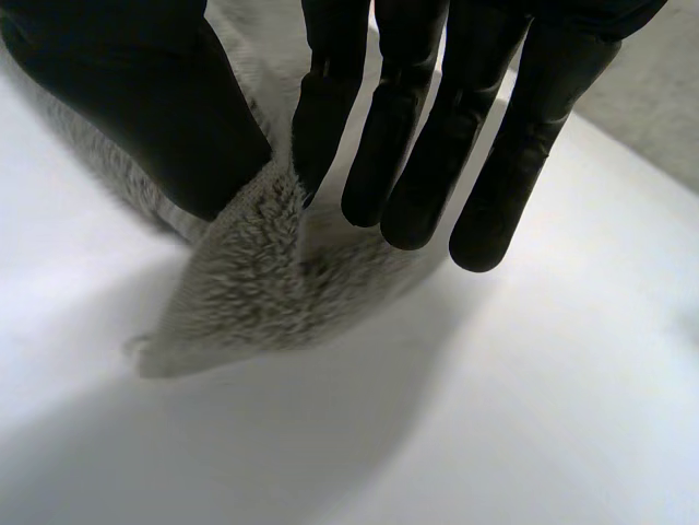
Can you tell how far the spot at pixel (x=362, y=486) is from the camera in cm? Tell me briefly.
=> I'd estimate 11.2 centimetres.
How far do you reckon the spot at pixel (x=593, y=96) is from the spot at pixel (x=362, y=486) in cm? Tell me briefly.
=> Just about 61.0 centimetres.
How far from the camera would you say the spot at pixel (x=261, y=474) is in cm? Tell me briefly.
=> That's 10.5 centimetres.
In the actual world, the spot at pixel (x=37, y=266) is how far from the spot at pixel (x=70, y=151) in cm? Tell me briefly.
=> Estimated: 5.1 centimetres.
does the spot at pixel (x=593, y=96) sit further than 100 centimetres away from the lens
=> No
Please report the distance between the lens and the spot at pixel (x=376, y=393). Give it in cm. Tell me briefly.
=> Around 13.3 centimetres.
